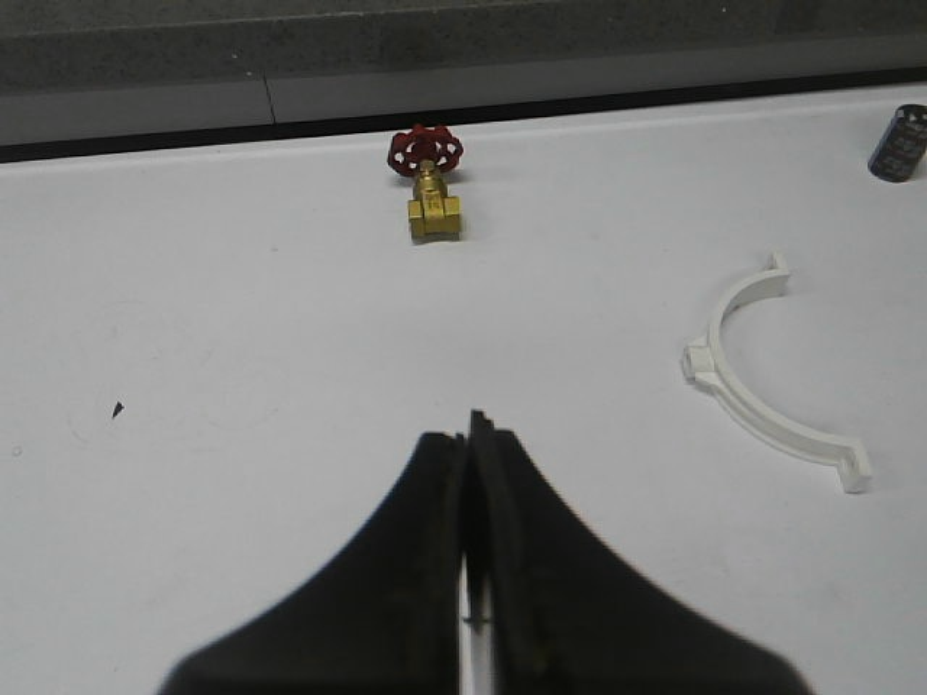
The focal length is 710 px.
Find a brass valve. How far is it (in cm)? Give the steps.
Position in the image: (432, 210)
Edge pixels: (430, 159), (436, 238)
Span in the image = √((436 − 430)² + (238 − 159)²) = 79 px
Actual span ≈ 5.4 cm
Depth = focal length × actual span ÷ span in the image = 710 × 5.4 ÷ 79 = 48.5 cm
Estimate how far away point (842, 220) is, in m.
0.479
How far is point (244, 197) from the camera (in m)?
0.499
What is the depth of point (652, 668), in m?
0.059
